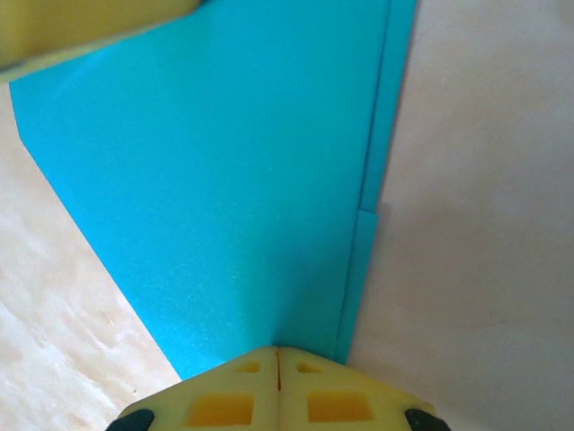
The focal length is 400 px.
> Who's farther from the camera here, the surface at (155,93) or the surface at (54,269)?
the surface at (54,269)
> What's the depth of the surface at (180,266) in this frame, in metres?
0.096m
> From the camera, how far is the surface at (76,298), in metres?
0.119m
> Tell me how far it is between the surface at (538,69) and the surface at (54,269). Answer in metres.
0.130m
> What depth would a depth sensor at the camera report for the surface at (141,127), in metres?
0.088m
